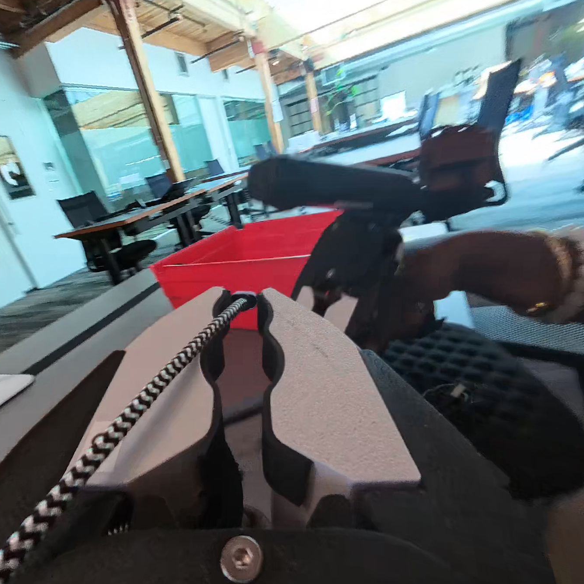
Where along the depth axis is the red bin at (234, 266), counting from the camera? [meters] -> 0.416 m
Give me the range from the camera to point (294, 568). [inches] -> 1.8 in
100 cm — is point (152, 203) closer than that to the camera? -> No
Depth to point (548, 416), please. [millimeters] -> 234 mm
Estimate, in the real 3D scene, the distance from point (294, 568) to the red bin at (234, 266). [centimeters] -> 38.2 cm
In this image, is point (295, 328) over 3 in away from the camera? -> Yes
